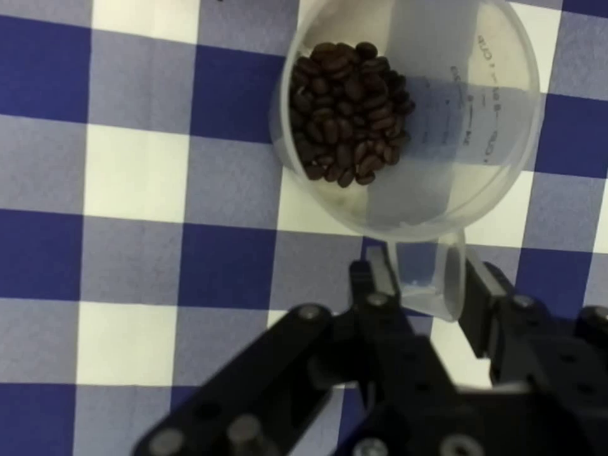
Who is nearer to the camera, point (x=137, y=399) or point (x=200, y=403)? Format: JSON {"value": "point (x=200, y=403)"}
distance from camera to point (x=570, y=161) (mm)? Roughly is fine. Format: JSON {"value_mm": 238}
Work out whether point (x=71, y=206) or point (x=365, y=339) is the more distant one. Format: JSON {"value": "point (x=71, y=206)"}
At what distance from the camera does point (x=600, y=257) appear (mm)? Roughly is fine. Format: JSON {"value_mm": 248}
How far is it from point (x=137, y=399) over to point (x=600, y=257) (mm)? Roughly is fine. Format: JSON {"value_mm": 255}
What distance is point (x=133, y=306) from the camera at (mm)? Roughly is fine. Format: JSON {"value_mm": 228}
